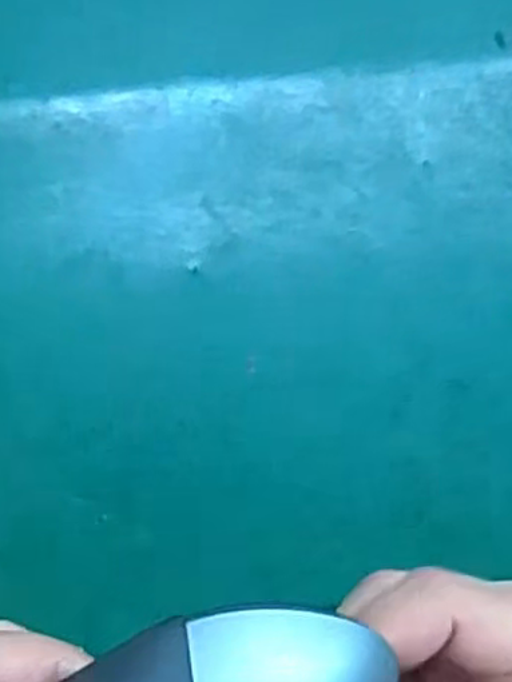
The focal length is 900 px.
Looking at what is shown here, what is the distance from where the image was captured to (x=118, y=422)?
29.2cm

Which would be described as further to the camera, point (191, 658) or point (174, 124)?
point (174, 124)

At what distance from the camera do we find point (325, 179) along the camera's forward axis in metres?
0.307

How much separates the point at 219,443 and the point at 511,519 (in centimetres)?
10.4

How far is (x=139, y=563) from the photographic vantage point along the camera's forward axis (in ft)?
0.936

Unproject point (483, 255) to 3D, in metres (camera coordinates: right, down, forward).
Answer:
(0.075, -0.027, 0.313)

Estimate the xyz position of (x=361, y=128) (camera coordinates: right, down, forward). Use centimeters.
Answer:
(3.4, -6.7, 31.0)

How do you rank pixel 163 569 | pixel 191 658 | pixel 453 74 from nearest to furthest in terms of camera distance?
pixel 191 658 → pixel 163 569 → pixel 453 74

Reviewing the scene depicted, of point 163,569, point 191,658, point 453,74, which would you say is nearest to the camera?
point 191,658

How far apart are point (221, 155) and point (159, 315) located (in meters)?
0.054

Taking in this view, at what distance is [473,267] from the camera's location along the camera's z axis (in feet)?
1.024

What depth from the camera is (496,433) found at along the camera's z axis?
1.013 feet

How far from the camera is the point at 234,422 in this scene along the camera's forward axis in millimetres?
296

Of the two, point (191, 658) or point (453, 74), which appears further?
point (453, 74)

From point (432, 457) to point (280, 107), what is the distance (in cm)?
12.4

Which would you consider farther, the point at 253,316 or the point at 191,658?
the point at 253,316

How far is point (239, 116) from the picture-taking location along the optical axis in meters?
0.304

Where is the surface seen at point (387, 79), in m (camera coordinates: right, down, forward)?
(0.042, -0.083, 0.313)

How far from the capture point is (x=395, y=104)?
0.312m

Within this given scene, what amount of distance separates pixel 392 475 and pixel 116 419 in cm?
9.3

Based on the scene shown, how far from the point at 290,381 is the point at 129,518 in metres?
0.070

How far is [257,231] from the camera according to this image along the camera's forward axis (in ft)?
0.993

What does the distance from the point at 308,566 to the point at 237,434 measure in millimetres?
50
